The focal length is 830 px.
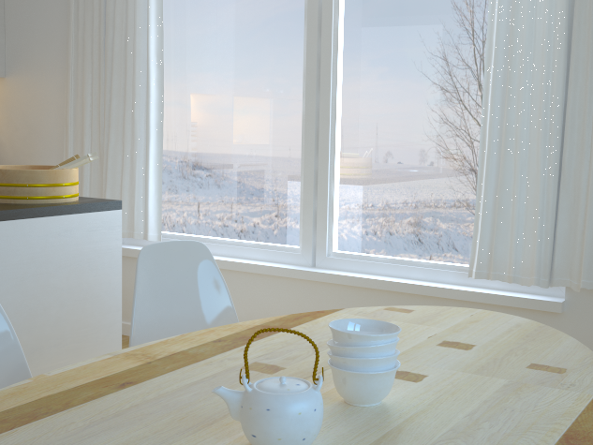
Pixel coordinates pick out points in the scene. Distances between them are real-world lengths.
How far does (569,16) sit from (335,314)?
1877 mm

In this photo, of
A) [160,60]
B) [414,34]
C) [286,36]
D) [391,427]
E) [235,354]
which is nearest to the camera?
[391,427]

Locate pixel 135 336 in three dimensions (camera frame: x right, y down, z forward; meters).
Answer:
(-0.50, 0.36, 2.64)

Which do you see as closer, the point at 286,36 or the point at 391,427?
the point at 391,427

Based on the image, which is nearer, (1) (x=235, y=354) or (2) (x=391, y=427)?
(2) (x=391, y=427)

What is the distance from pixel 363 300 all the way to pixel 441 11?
4.89 feet

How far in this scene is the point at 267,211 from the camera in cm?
462

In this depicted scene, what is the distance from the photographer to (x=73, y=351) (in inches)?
138

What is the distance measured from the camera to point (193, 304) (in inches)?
111

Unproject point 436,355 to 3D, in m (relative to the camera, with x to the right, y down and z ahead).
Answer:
(0.35, 0.34, 2.07)

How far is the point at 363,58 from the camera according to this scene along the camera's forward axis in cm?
422

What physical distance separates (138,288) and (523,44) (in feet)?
6.60

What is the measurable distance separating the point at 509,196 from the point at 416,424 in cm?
226

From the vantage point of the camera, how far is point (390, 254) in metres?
4.23

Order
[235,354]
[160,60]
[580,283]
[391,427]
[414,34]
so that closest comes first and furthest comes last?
1. [391,427]
2. [235,354]
3. [580,283]
4. [414,34]
5. [160,60]

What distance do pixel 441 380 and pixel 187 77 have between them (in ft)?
11.0

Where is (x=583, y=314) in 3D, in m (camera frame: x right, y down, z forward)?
(1.28, 0.41, 3.63)

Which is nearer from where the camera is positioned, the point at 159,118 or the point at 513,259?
the point at 513,259

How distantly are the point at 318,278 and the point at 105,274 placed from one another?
1.16 meters

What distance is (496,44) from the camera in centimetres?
366

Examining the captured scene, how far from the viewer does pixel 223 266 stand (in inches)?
182

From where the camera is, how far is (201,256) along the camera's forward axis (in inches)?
112

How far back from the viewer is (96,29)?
4.96 meters
